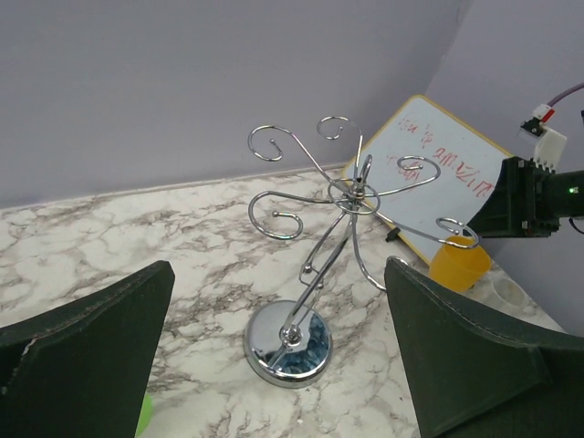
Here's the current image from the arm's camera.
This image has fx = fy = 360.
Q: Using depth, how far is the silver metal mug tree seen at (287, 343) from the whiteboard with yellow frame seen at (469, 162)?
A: 54.7 centimetres
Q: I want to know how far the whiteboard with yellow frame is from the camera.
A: 77.1 centimetres
